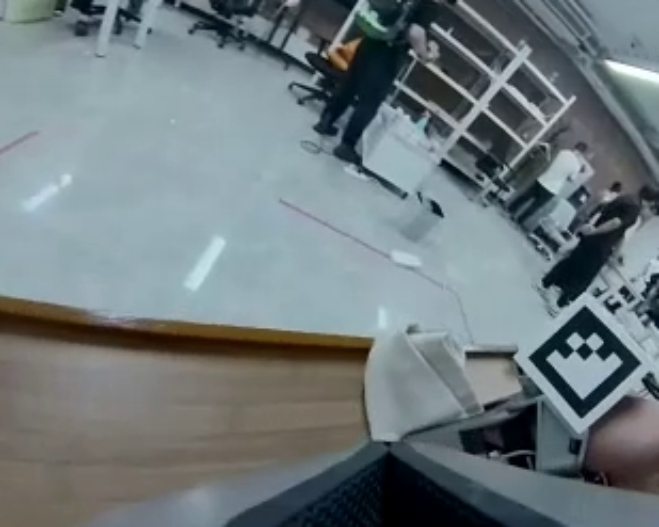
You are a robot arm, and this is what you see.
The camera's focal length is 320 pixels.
Question: I want to know how far pixel [446, 92] is from the camera.
Options: 3.9 metres | 1.8 metres
Answer: 3.9 metres

Question: Say the depth of the cloth at pixel [414, 374].
Options: 0.3 metres | 0.6 metres | 0.4 metres
Answer: 0.3 metres

Question: Estimate the camera's range to pixel [487, 158].
Options: 15.9 metres | 32.4 metres | 7.8 metres | 3.8 metres
Answer: 3.8 metres

Question: Please determine how far apart pixel [515, 225] and the cloth at pixel [414, 374] are.
Options: 5.0 metres | 1.3 metres | 2.5 metres | 10.1 metres
Answer: 5.0 metres

Question: Is the camera closer to pixel [608, 382] than to pixel [515, 225]?
Options: No | Yes
Answer: Yes

